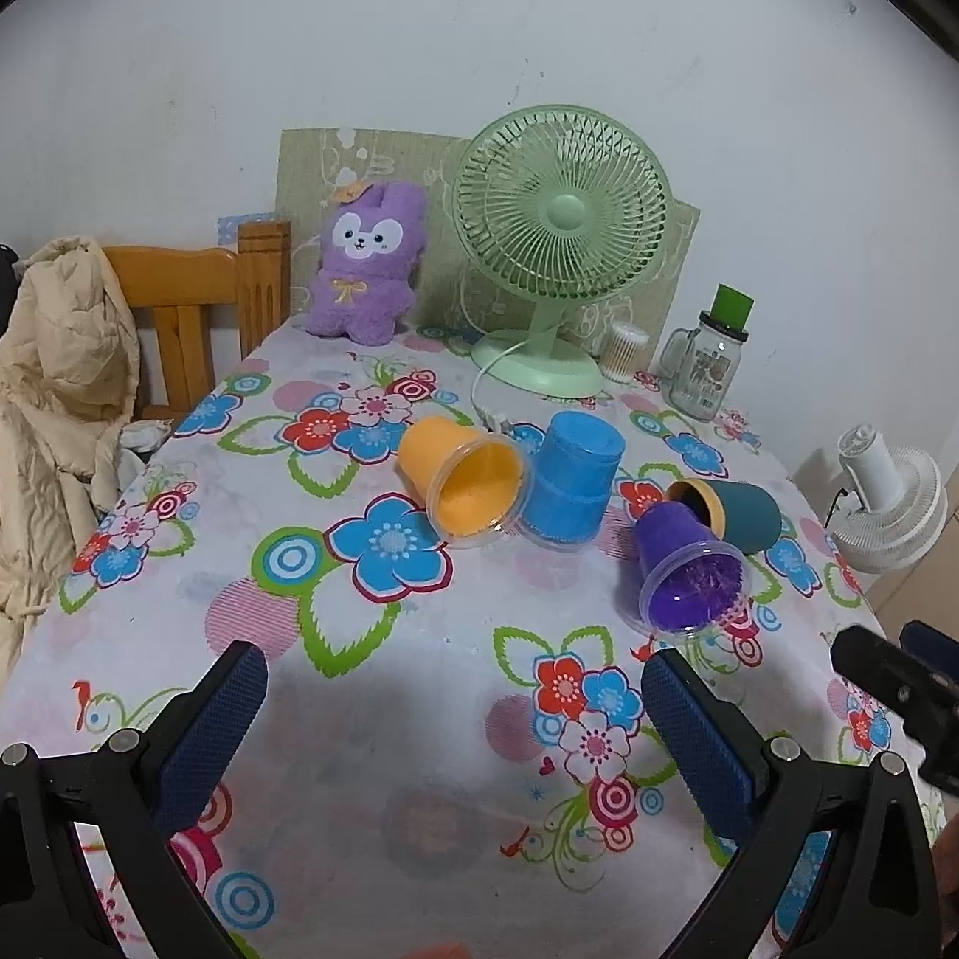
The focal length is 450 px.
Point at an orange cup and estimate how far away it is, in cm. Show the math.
Pixel: (472, 477)
Endpoints: (437, 417), (501, 530)
Apparent size = √((501 - 437)² + (530 - 417)²) = 130 px
True size ≈ 9.1 cm
Distance from the camera = focal length · true size / apparent size = 450 · 9.1 / 130 = 31.5 cm
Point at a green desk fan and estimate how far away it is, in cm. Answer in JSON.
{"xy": [562, 198], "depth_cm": 32.9}
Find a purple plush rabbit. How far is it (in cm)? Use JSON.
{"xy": [373, 241], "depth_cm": 47.5}
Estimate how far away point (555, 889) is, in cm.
15.0
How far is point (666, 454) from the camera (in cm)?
45.6
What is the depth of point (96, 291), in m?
0.47
